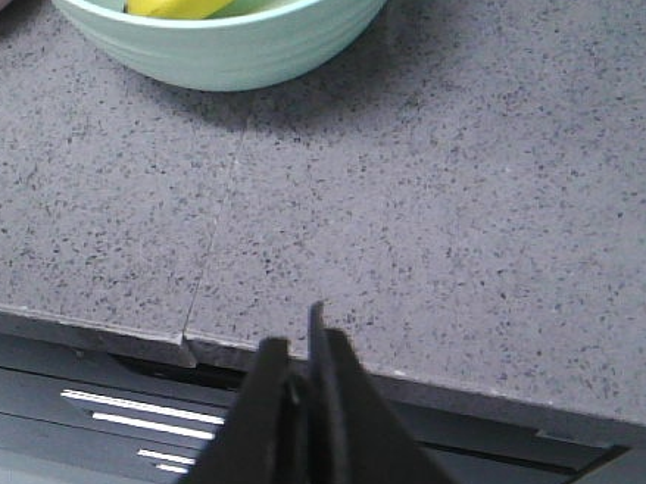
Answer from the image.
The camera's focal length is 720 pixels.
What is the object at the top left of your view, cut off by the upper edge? It is a pale green bowl.
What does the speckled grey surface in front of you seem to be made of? Stone, possibly granite.
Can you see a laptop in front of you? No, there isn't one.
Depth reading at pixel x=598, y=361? 12.3 in.
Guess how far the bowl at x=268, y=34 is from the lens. 11.2 in.
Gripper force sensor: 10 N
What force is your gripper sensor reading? 10 N
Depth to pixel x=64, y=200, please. 13.9 in.
